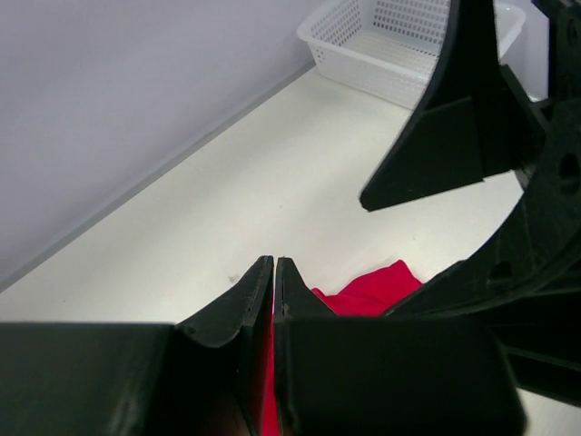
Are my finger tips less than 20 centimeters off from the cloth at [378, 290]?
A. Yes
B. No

B

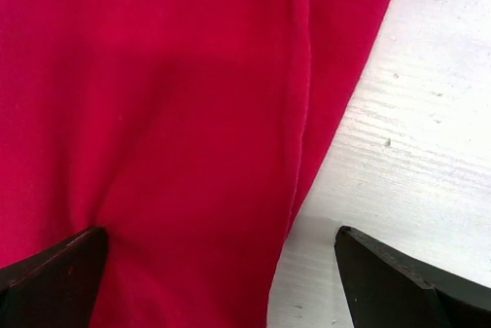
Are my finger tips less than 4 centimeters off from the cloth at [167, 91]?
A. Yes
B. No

B

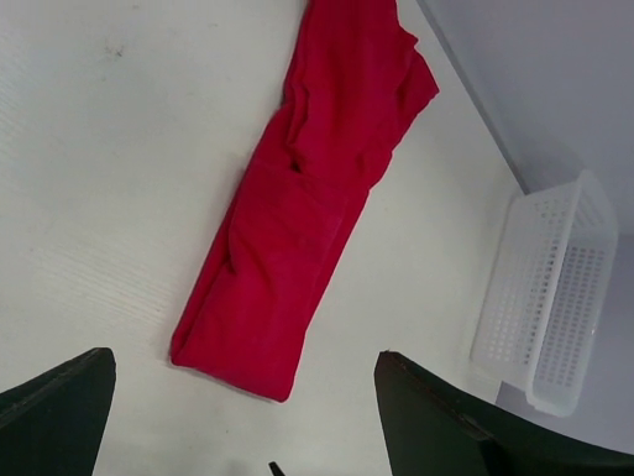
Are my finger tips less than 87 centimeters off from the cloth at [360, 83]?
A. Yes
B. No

A

